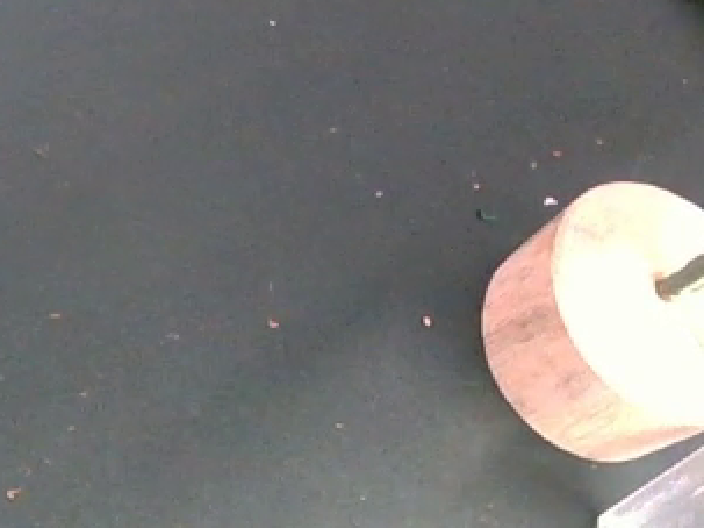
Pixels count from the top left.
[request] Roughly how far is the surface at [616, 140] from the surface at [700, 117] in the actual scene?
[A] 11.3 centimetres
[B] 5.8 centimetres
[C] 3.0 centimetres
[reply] [B]
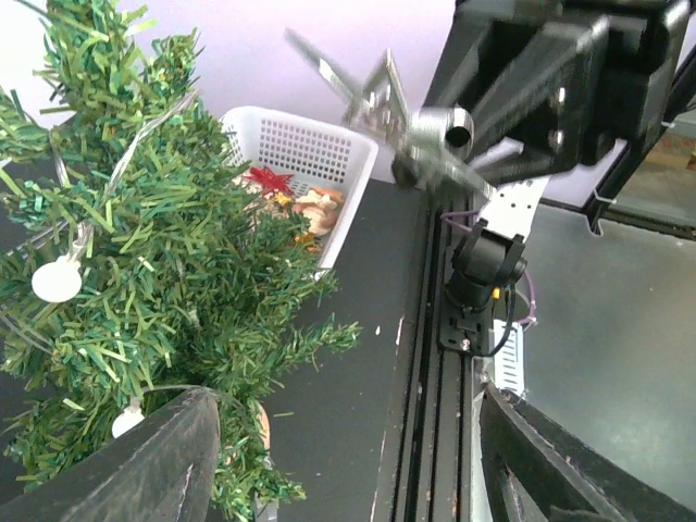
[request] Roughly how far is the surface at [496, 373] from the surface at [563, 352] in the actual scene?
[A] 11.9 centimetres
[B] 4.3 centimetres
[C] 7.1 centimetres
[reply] [A]
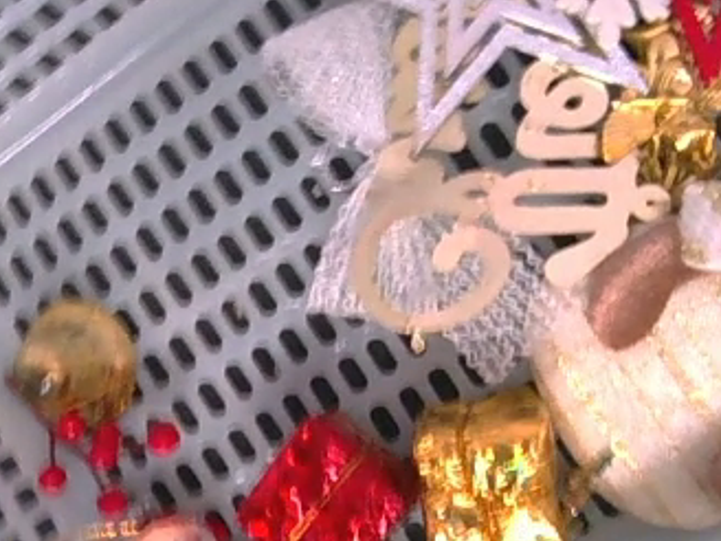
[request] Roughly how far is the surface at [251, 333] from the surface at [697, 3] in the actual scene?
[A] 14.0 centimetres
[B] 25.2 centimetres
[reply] [A]
